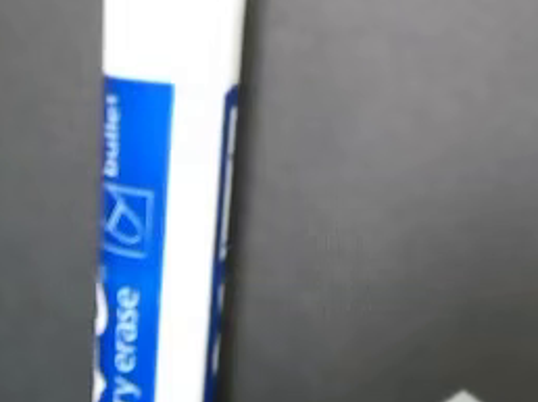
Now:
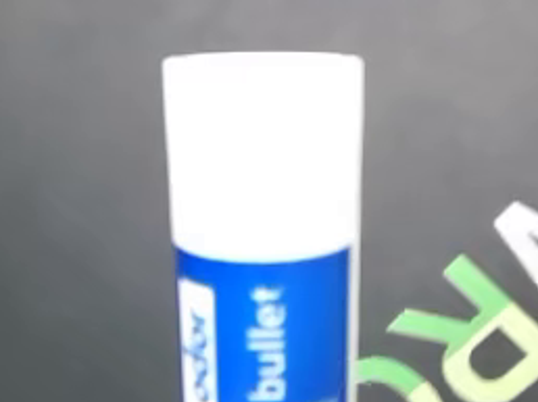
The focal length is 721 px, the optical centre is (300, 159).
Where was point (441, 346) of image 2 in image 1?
out of view
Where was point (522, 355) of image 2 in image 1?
out of view
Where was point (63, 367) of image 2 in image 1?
out of view
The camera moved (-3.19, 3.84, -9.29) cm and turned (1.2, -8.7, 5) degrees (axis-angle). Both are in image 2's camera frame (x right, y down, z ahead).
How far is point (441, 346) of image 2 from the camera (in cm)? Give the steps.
In image 1: out of view, so can't triangulate
Depth by eye ~ 21.5 cm
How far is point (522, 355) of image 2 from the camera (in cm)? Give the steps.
In image 1: out of view, so can't triangulate
Depth by eye ~ 20.6 cm
